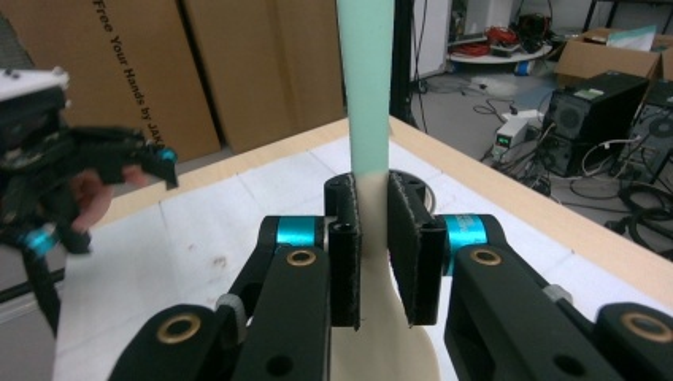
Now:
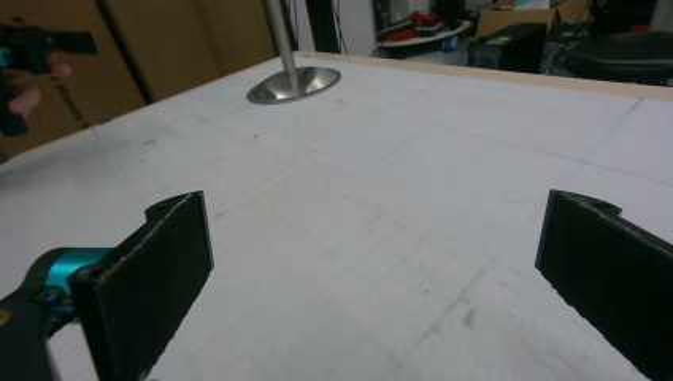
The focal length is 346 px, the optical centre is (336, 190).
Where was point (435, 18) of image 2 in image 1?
[514, 38]
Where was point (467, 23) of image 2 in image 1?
[548, 47]
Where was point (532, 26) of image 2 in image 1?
[631, 78]
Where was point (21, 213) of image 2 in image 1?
[84, 358]
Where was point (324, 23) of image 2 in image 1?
[401, 49]
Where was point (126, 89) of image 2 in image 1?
[188, 80]
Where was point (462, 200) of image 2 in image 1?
out of view
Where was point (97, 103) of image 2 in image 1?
[159, 91]
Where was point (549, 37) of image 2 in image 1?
[652, 99]
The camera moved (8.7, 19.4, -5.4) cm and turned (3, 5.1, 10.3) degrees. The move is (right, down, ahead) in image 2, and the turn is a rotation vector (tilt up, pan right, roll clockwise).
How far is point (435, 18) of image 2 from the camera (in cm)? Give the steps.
Same point in image 1: (514, 38)
Lens distortion: small
With the camera's turn undone = (514, 38) rotated by (-3, -5.1, -10.3) degrees = (447, 39)
Parallax in y = 39 − 18 = 21 px
Pixels from centre = 39 − 190 = -151 px
Depth = (focal length × move down − pixels from centre × move ahead) ÷ parallax = (346 × 19.4 − (-151) × (-5.4)) ÷ 21 = (6712.4 − 815.4) ÷ 21 = 5897 ÷ 21 = 280.8 cm
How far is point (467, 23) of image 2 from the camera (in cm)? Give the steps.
Same point in image 1: (548, 47)
Lens distortion: small
With the camera's turn undone = (548, 47) rotated by (-3, -5.1, -10.3) degrees = (479, 43)
Parallax in y = 43 − 23 = 20 px
Pixels from centre = 43 − 190 = -147 px
Depth = (focal length × move down − pixels from centre × move ahead) ÷ parallax = (346 × 19.4 − (-147) × (-5.4)) ÷ 20 = (6712.4 − 793.8) ÷ 20 = 5918.6 ÷ 20 = 295.9 cm
